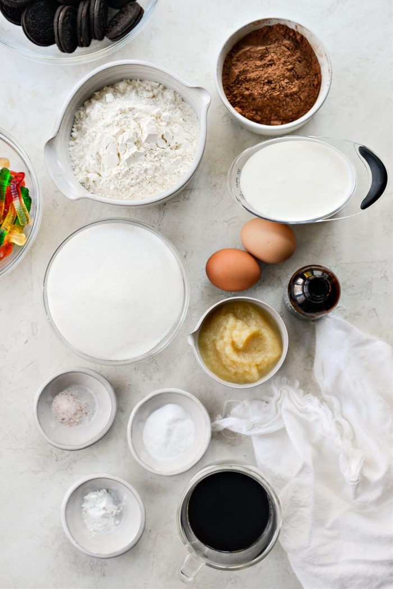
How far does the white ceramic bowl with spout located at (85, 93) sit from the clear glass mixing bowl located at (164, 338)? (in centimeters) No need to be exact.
That's roughly 26 centimeters.
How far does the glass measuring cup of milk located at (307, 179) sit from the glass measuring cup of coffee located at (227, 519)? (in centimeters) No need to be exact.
That's roughly 34 centimeters.
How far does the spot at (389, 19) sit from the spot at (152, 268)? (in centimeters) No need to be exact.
That's roughly 37 centimeters.
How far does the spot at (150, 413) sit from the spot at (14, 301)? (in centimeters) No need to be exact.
That's roughly 19 centimeters.
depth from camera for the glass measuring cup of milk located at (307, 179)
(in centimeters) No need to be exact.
59 centimeters.
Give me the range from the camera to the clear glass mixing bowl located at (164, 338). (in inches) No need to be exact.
Close to 24 inches.
